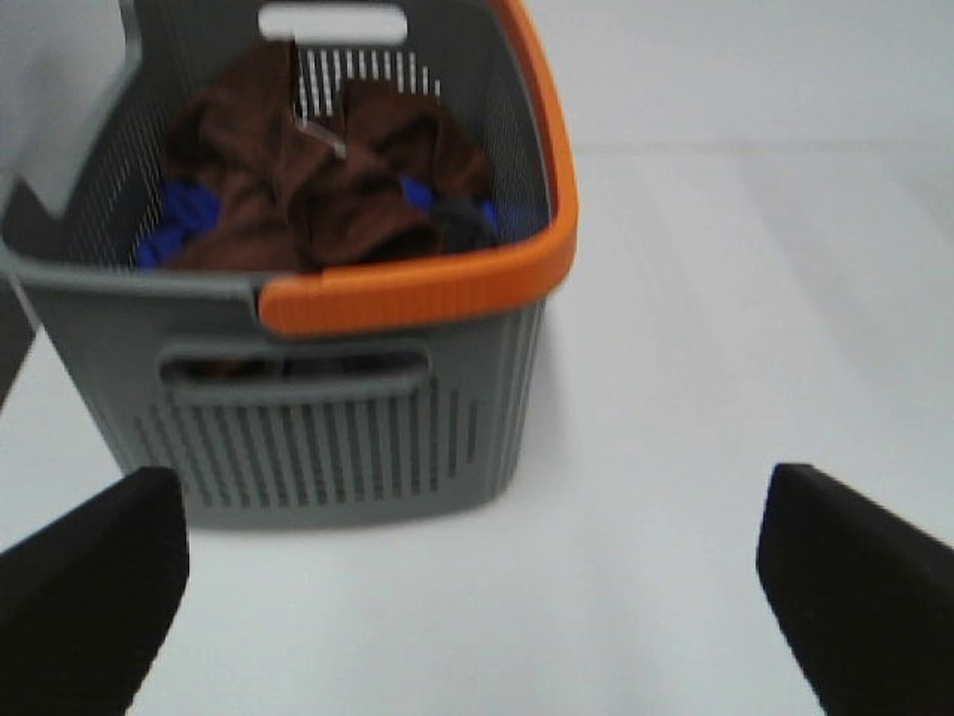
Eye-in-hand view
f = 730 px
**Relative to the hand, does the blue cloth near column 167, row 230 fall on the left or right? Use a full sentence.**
Relative to the gripper, the blue cloth near column 167, row 230 is on the left.

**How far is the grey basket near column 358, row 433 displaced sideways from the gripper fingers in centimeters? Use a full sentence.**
Laterally, the grey basket near column 358, row 433 lies away from the gripper tips by 5.5 centimeters to the left.

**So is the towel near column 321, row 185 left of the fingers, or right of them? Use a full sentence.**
To line up with the towel near column 321, row 185, the gripper must shift left.

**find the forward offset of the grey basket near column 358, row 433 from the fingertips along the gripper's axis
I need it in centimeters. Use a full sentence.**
The gripper's remaining advance to be level with the grey basket near column 358, row 433 is 22.6 centimeters.

